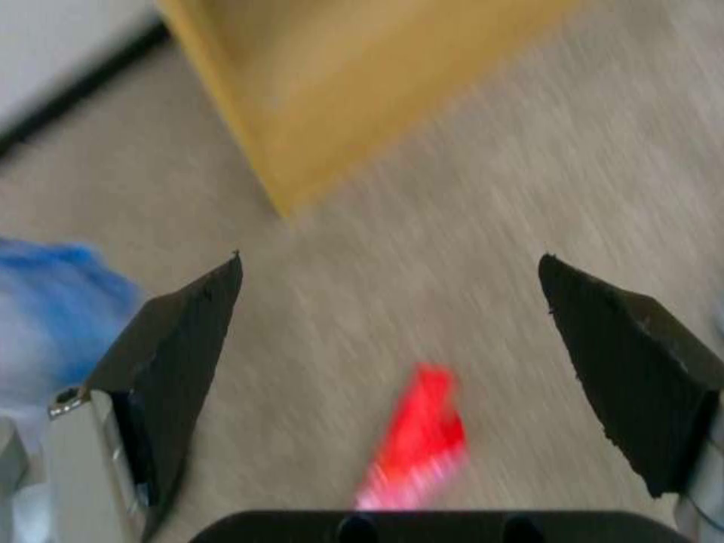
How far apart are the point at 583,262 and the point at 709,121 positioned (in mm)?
197

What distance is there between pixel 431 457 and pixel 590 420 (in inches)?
6.09

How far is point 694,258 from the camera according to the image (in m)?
0.37

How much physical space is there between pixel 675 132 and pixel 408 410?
394 millimetres

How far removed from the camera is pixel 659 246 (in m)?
0.38

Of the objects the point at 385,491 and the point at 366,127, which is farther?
the point at 366,127

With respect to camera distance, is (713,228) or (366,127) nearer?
(713,228)

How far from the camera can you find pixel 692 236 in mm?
375

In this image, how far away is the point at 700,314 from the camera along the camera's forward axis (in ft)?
1.15

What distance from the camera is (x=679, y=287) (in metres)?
0.36

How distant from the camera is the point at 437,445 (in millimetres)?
357

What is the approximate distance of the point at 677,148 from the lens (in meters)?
0.41

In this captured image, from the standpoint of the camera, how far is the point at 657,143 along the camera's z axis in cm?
42.0

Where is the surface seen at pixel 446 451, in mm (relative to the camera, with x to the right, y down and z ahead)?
(81, 132, 356)

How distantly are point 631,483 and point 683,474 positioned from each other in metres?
0.32

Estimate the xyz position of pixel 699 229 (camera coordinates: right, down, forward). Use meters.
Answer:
(0.351, -0.033, 0.375)

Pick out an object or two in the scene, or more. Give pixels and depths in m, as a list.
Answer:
- red wrapper [421,432]: 0.363 m

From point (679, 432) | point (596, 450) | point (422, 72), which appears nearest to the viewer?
point (679, 432)
